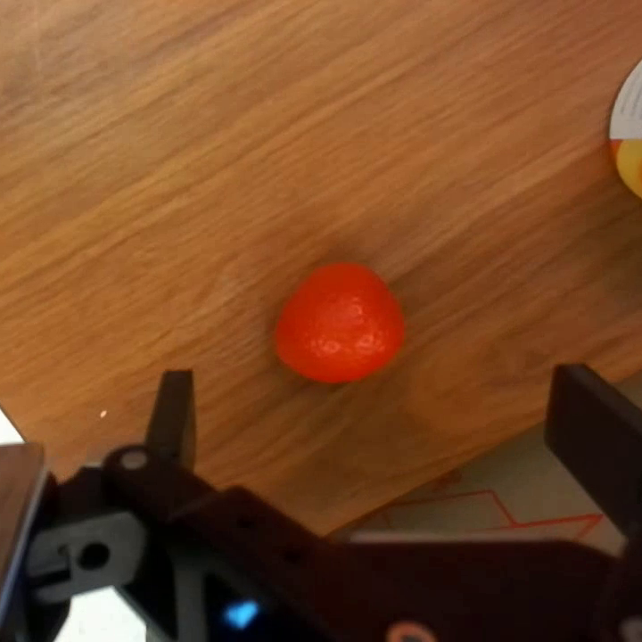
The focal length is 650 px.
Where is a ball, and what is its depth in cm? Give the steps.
Pixel: (341, 323)
Edges: (302, 376), (380, 278)
Size in pixels = sqrt((380 - 302)^2 + (376 - 278)^2) = 125 px
Physical size: about 4.5 cm
Depth = focal length * physical size / size in pixels = 650 * 4.5 / 125 = 23.4 cm
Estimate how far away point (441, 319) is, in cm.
26.5
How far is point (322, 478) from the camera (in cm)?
28.4
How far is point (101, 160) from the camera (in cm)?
24.2
